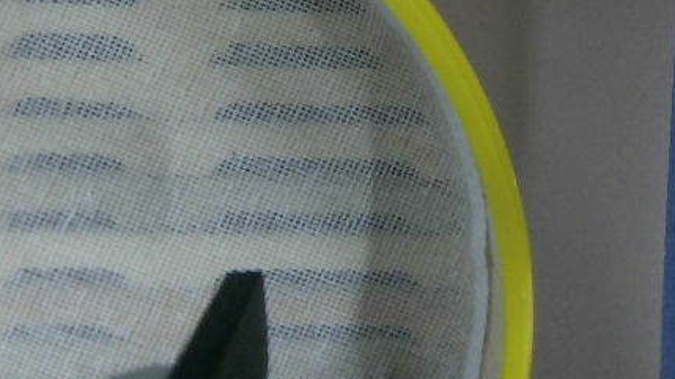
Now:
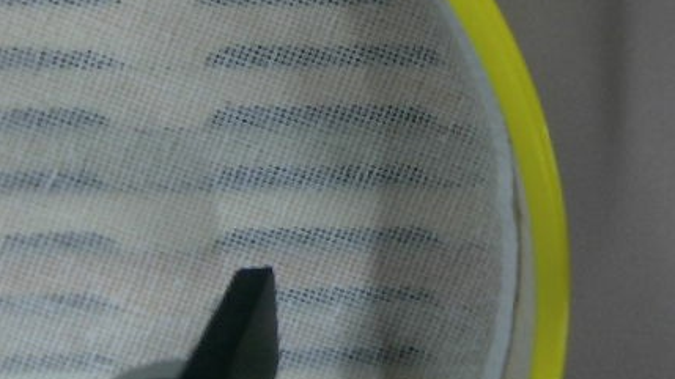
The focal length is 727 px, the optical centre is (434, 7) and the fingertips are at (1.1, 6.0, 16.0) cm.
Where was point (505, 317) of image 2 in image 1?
[475, 355]
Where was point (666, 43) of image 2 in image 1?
[624, 110]
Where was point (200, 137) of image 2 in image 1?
[207, 184]
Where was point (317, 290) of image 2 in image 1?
[305, 326]
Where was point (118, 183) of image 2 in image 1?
[130, 224]
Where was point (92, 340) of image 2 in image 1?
[97, 369]
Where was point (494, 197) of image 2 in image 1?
[469, 245]
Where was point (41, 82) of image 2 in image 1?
[65, 130]
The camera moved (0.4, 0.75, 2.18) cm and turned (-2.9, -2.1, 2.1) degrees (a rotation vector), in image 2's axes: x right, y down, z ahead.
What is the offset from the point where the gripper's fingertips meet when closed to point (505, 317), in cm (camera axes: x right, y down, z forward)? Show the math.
Match in image 1: (475, 355)
Lens distortion: small
Corrected for the turn = (475, 355) rotated by (2.9, 2.1, -2.1) degrees = (512, 310)
Parallax in x = 512 - 505 = 7 px, too small to triangulate
Depth ~ 15.9 cm
Right of the camera = (x - centre x) * depth / focal length = (505 - 434) * 15.9 / 727 = 1.6 cm
Down from the camera = (y - centre y) * depth / focal length = (317 - 7) * 15.9 / 727 = 6.8 cm
Offset = (right, down, depth) - fingertips = (1.6, 6.8, 15.9) - (1.1, 6.0, 16.0) = (0.5, 0.8, -0.1) cm
If I closed now, would that point be between the fingertips? yes
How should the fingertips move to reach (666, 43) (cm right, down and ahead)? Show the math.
Match in image 1: (624, 110)
Lens distortion: small
Corrected for the turn = (624, 110) rotated by (2.9, 2.1, -2.1) degrees = (655, 66)
Parallax in y = 66 - 43 = 23 px
Pixels from centre = 66 - 7 = 59 px
Depth = (focal length * move down - pixels from centre * move ahead) / parallax = (727 * 0.75 - 59 * 2.18) / 23 = (545.25 - 128.62) / 23 = 416.63 / 23 = 18.1 cm
Right of the camera = (x - centre x) * depth / focal length = (666 - 434) * 18.1 / 727 = 5.8 cm
Down from the camera = (y - centre y) * depth / focal length = (43 - 7) * 18.1 / 727 = 0.9 cm
Offset = (right, down, depth) - fingertips = (5.8, 0.9, 18.1) - (1.1, 6.0, 16.0) = (4.7, -5.1, 2.1) cm
If I closed now, would that point be between the fingertips? no
